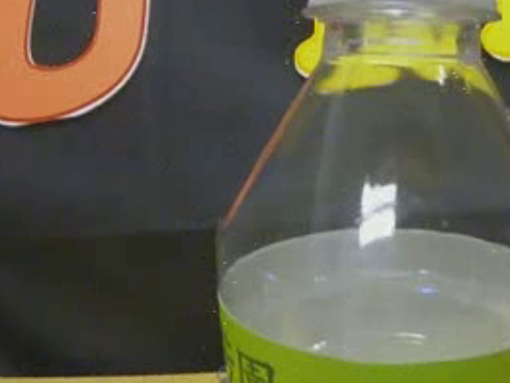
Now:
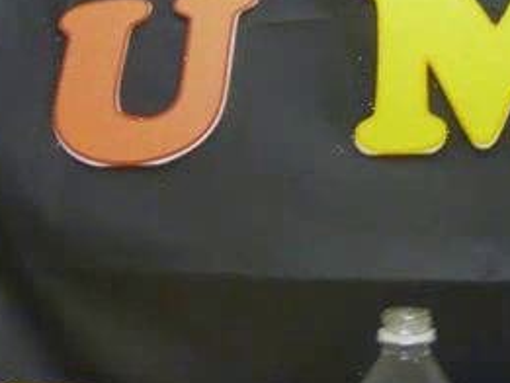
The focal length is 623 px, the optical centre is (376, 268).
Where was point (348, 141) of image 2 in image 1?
[287, 66]
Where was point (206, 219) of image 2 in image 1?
[135, 171]
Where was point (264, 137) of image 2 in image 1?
[193, 73]
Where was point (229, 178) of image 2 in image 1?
[157, 122]
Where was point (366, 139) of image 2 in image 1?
[307, 62]
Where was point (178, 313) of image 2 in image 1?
[118, 279]
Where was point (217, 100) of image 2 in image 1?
[137, 37]
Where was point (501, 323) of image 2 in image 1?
hidden
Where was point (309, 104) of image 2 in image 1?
[240, 30]
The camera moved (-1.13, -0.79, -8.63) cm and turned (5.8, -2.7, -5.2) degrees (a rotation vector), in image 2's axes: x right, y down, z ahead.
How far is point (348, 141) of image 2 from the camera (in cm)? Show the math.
Same point in image 1: (287, 66)
Lens distortion: too large to triangulate
Depth ≈ 70.5 cm
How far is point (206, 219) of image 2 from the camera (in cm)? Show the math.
Same point in image 1: (135, 171)
Lens distortion: too large to triangulate
Depth ≈ 71.7 cm
